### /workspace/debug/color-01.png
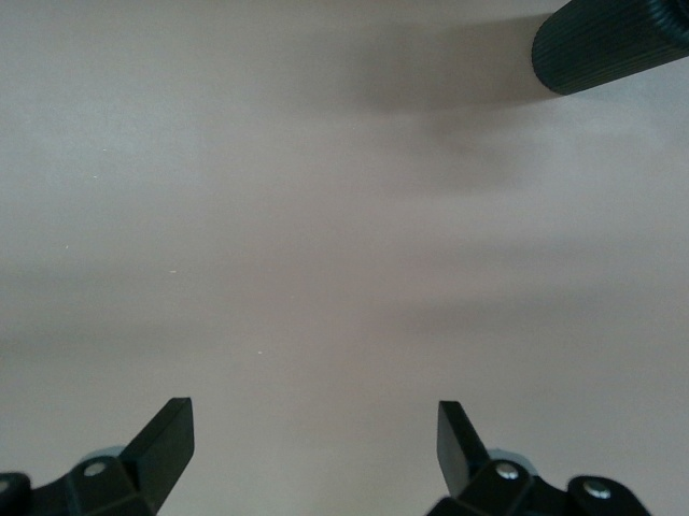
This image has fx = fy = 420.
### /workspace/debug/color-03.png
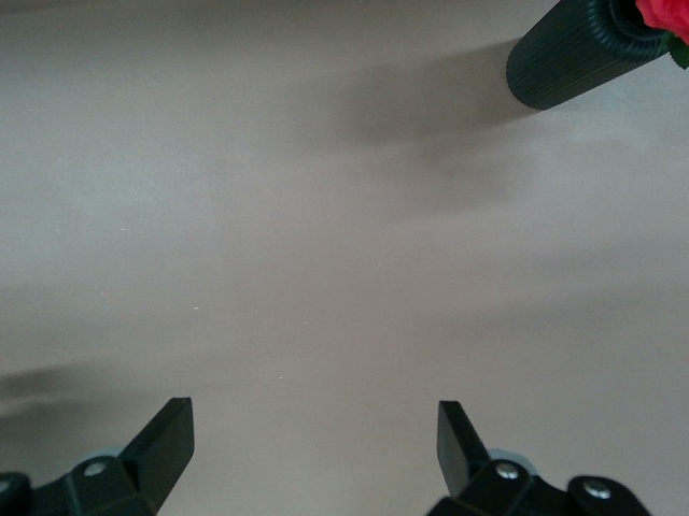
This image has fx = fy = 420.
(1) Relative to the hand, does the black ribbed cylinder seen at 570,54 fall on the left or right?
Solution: right
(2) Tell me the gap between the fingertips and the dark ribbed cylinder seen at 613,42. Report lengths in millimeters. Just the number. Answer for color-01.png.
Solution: 413
